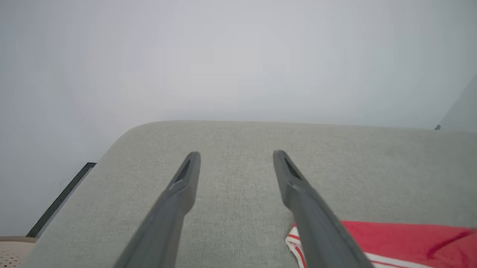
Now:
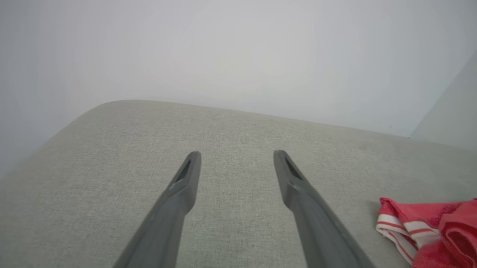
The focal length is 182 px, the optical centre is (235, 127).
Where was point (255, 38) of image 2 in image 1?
[267, 48]
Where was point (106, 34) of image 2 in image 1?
[126, 63]
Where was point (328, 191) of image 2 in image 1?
[357, 209]
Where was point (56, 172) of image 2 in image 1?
[105, 209]
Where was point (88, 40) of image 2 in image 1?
[111, 71]
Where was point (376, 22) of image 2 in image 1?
[394, 15]
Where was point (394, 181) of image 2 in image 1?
[424, 192]
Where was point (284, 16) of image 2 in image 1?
[295, 23]
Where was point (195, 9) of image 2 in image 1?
[206, 29]
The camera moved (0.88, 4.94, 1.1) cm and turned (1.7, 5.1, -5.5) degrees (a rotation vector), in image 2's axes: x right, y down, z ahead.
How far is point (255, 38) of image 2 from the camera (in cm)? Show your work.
Match in image 1: (267, 48)
Lens distortion: small
Without the rotation = (267, 48) rotated by (-1.7, -5.1, 5.5) degrees = (257, 58)
Disparity in y = 58 - 38 = 20 px
Pixels from centre = 58 - 127 = -69 px
Depth = (focal length · move down - pixels from centre · move ahead) / disparity = (182 · 4.94 - (-69) · 1.1) / 20 = (899.08 - (-75.9)) / 20 = 974.98 / 20 = 48.7 cm
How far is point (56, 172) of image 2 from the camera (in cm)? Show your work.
Match in image 1: (105, 209)
Lens distortion: too large to triangulate
Depth ≈ 22.7 cm
